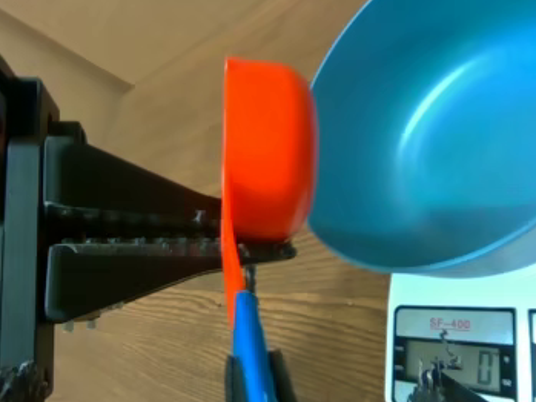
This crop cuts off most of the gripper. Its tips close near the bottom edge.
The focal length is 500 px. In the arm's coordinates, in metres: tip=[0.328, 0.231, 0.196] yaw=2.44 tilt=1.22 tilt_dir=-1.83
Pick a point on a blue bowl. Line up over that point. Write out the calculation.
Blue bowl: at (487, 74)
Where the gripper would land: (237, 396)
Error right in the image: about 0.024 m
Error up in the image: about 0.190 m
Image right, in the arm's axes = (cos(yaw), sin(yaw)) = (cos(2.44), sin(2.44)) = (-0.764, 0.645)
Image up, in the arm's axes = (-sin(yaw), cos(yaw)) = (-0.645, -0.764)
Move = error right * image right + error up * image up = 0.024 * (-0.764, 0.645) + 0.190 * (-0.645, -0.764) = (-0.141, -0.130) m
Goal = tip + move = (0.328, 0.231) + (-0.141, -0.130) = (0.187, 0.101) m
Distance to move = sqrt((-0.141)^2 + (-0.130)^2) = 0.192 m
Lined up before the move (within 0.02 m)? 0.192 >= 0.02, so no
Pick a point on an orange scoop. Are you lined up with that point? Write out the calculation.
Orange scoop: at (269, 111)
Where the gripper would land: (237, 396)
Error right in the image: about 0.003 m
Error up in the image: about 0.081 m
Image right, in the arm's axes = (cos(yaw), sin(yaw)) = (cos(2.44), sin(2.44)) = (-0.764, 0.645)
Image up, in the arm's axes = (-sin(yaw), cos(yaw)) = (-0.645, -0.764)
Move = error right * image right + error up * image up = 0.003 * (-0.764, 0.645) + 0.081 * (-0.645, -0.764) = (-0.055, -0.060) m
Goal = tip + move = (0.328, 0.231) + (-0.055, -0.060) = (0.273, 0.171) m
Distance to move = sqrt((-0.055)^2 + (-0.060)^2) = 0.081 m
Lined up (within 0.02 m)? 0.081 >= 0.02, so no
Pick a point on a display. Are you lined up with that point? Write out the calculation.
Display: at (476, 375)
Where the gripper would land: (237, 396)
Error right in the image: about -0.037 m, after correcting for the viewing angle (in raw pixels, the point is right of the landing spot)
Error up in the image: about 0.045 m
Image right, in the arm's axes = (cos(yaw), sin(yaw)) = (cos(2.44), sin(2.44)) = (-0.764, 0.645)
Image up, in the arm's axes = (-sin(yaw), cos(yaw)) = (-0.645, -0.764)
Move = error right * image right + error up * image up = -0.037 * (-0.764, 0.645) + 0.045 * (-0.645, -0.764) = (-0.001, -0.058) m
Goal = tip + move = (0.328, 0.231) + (-0.001, -0.058) = (0.327, 0.173) m
Distance to move = sqrt((-0.001)^2 + (-0.058)^2) = 0.058 m
Lined up (within 0.02 m)? 0.058 >= 0.02, so no
